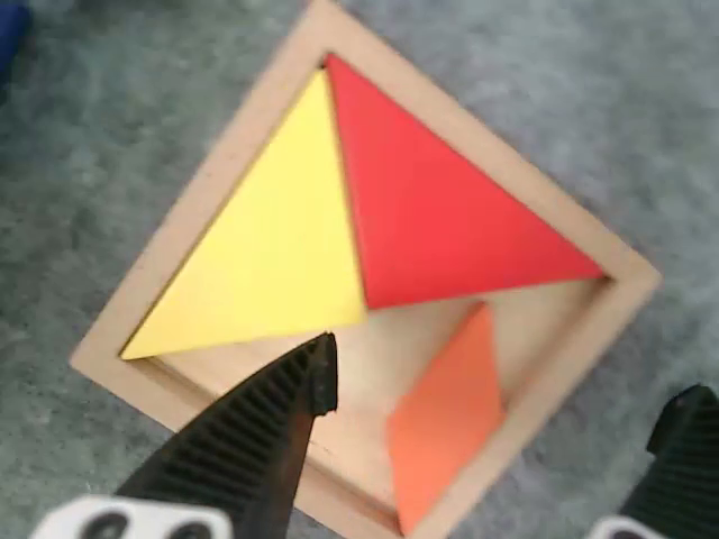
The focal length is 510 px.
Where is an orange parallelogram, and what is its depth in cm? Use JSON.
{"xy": [444, 428], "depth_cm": 16.0}
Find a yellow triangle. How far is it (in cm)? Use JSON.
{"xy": [265, 247], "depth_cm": 14.4}
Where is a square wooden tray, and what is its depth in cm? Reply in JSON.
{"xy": [209, 191], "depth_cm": 13.9}
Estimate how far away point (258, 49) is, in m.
0.141
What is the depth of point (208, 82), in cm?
14.2
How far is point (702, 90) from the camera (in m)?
0.151
